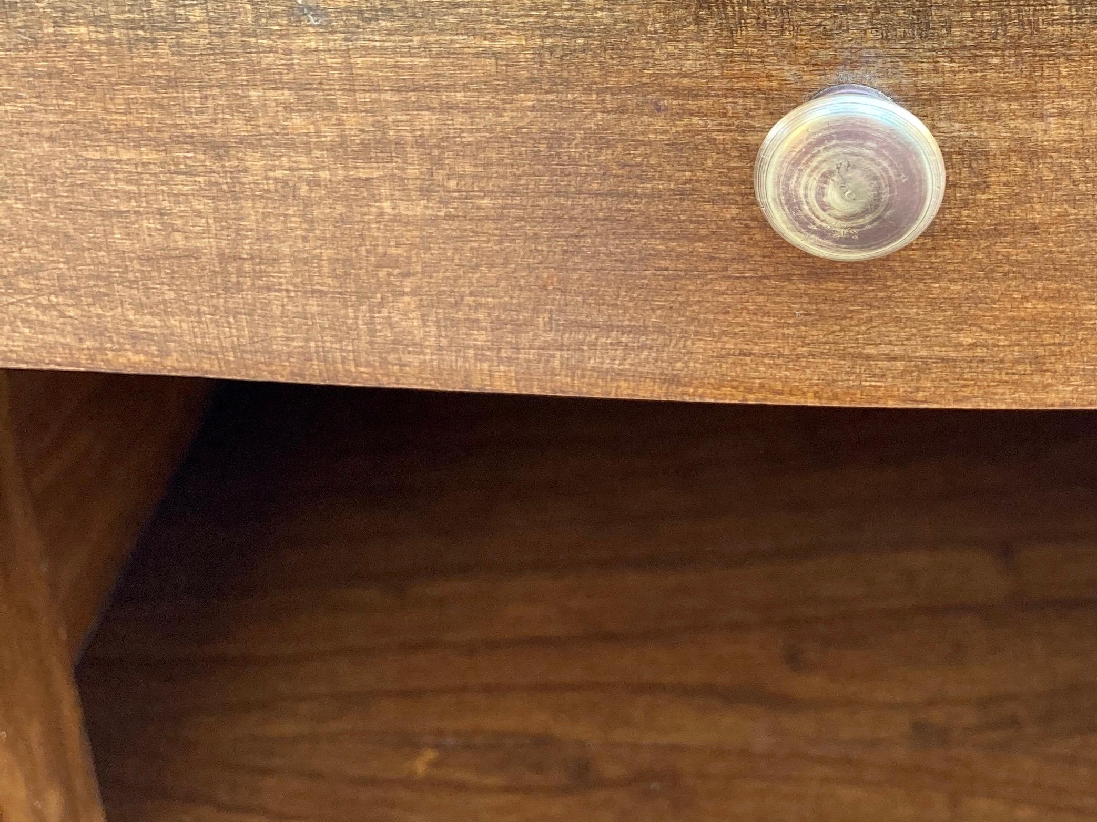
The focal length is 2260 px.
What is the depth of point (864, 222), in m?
0.360
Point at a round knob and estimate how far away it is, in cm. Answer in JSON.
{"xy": [849, 175], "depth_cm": 35.8}
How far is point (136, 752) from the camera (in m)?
0.505
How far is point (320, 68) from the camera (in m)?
0.360
